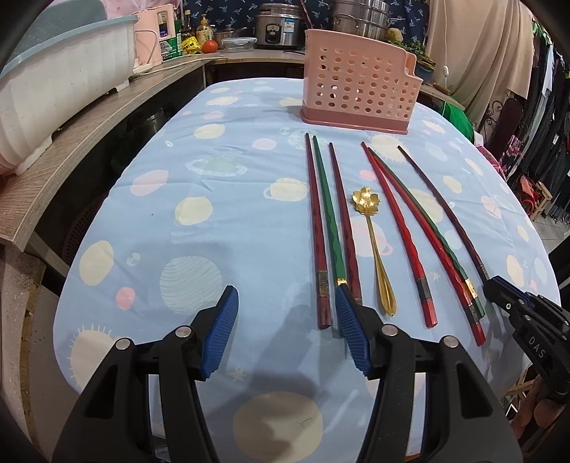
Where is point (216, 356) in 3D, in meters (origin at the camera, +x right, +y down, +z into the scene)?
(-0.028, 0.052, 0.076)

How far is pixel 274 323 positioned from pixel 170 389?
89mm

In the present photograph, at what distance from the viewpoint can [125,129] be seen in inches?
17.81

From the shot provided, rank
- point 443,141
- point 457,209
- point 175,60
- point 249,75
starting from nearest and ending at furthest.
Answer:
point 457,209 → point 443,141 → point 175,60 → point 249,75

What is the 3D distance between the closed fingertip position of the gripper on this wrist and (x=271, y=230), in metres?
0.056

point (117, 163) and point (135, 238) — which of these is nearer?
point (135, 238)

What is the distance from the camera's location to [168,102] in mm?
531

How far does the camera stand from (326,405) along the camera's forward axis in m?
0.097

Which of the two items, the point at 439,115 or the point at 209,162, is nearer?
the point at 209,162

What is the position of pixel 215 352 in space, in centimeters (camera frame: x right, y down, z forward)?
(-2.9, 5.0, 7.7)

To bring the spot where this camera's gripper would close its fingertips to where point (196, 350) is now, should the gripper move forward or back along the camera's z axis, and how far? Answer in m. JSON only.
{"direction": "back", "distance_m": 0.062}

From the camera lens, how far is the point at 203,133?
0.886 feet

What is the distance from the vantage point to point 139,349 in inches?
2.55

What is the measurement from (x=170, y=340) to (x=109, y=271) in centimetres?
12.6

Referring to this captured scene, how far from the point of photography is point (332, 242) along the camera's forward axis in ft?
0.545

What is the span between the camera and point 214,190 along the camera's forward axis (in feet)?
0.653

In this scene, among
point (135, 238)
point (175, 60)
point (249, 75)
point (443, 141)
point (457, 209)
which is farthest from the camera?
point (249, 75)

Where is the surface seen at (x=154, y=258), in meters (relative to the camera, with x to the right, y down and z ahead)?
(-0.103, 0.022, 0.151)

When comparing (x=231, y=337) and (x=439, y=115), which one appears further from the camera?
(x=439, y=115)

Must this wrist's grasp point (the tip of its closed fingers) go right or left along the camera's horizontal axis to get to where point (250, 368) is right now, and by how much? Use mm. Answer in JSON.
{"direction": "left", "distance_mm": 20}

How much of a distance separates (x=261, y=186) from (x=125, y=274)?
14.6 centimetres

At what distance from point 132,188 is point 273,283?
19.2 cm

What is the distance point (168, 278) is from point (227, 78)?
34.87 inches

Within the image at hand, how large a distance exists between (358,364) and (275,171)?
19.1 cm

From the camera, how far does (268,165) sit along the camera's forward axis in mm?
226

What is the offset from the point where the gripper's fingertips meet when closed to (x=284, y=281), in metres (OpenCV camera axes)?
(0.000, 0.000, 0.017)

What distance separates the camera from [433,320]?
4.86 inches
